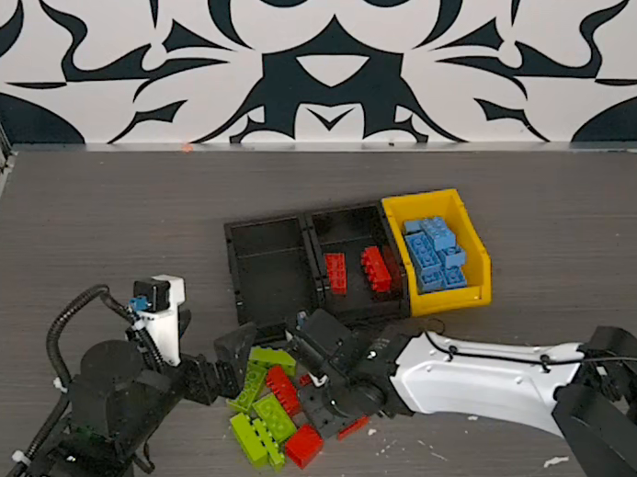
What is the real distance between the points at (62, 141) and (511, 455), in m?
0.91
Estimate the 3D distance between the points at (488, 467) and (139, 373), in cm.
48.7
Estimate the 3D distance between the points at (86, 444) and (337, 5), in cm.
72.7
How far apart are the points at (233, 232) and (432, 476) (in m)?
0.43
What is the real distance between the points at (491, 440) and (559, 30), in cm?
65.1
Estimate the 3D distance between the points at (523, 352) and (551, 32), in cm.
71.7
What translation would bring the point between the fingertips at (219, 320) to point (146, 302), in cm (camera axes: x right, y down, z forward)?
-6.0, -3.5, -12.1
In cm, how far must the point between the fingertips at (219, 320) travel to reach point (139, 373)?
20.1
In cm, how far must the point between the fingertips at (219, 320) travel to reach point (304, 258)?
20.9
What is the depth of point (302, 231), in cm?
103.0
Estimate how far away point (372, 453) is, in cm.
89.7
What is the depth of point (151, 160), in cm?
122.6
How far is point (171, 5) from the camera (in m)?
1.07
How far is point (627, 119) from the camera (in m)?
1.25
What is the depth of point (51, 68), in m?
1.15
